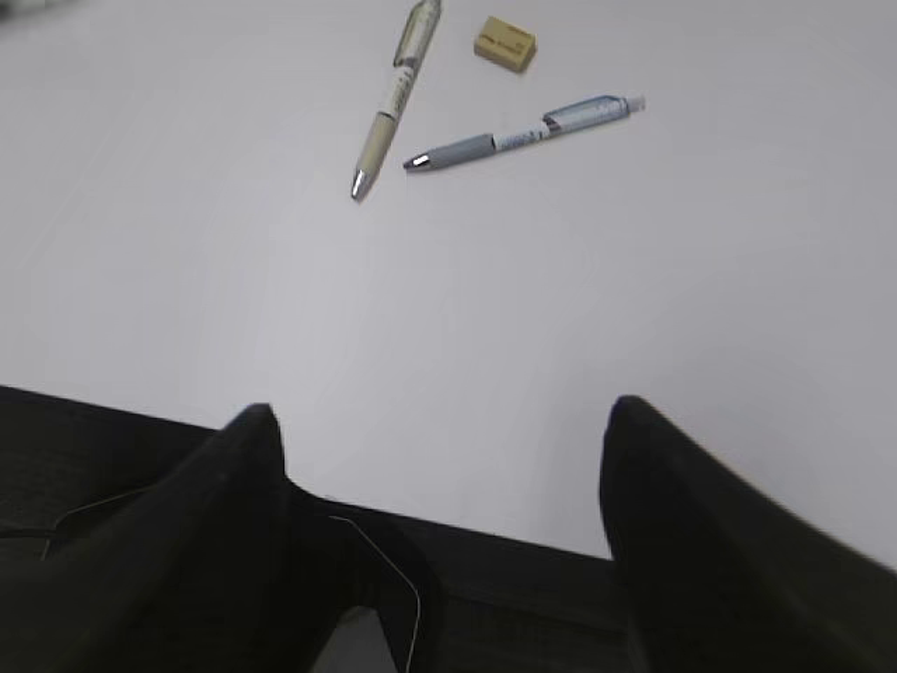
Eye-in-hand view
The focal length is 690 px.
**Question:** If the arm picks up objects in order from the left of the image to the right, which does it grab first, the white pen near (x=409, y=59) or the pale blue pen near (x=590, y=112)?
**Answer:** the white pen

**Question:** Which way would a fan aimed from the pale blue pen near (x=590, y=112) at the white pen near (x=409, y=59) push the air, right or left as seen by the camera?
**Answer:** left

